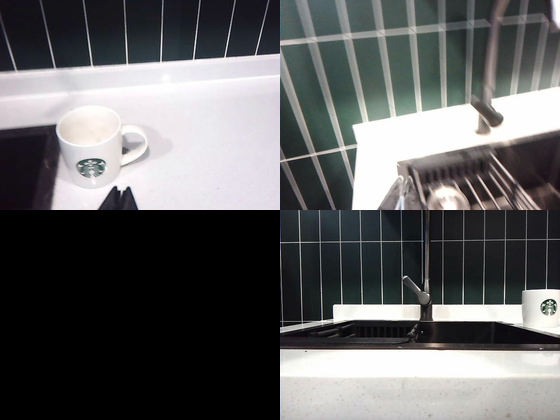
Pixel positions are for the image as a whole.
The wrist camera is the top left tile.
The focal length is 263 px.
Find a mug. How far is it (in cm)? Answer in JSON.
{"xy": [92, 145], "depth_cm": 33.1}
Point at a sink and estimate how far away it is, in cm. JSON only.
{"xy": [0, 172], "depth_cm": 43.4}
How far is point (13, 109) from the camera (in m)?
0.54
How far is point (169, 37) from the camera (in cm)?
57.6
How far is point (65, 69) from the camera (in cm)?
57.1
